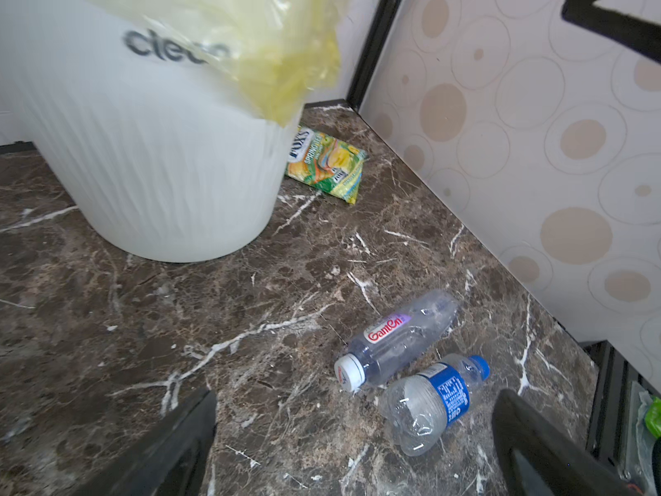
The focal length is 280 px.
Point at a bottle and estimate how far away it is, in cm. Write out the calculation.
Pixel: (396, 339)
Edge pixels: (380, 320), (412, 360)
Span in the image = √((412 - 380)² + (360 - 320)²) = 51 px
True span ≈ 5.5 cm
Depth = focal length · true span / span in the image = 280 · 5.5 / 51 = 30.2 cm
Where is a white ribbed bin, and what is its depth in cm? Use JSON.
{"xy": [168, 166], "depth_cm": 20.5}
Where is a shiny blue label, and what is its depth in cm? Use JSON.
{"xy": [449, 385], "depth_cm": 29.5}
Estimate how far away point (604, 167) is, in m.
0.442
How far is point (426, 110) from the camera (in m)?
0.604
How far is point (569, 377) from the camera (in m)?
0.445
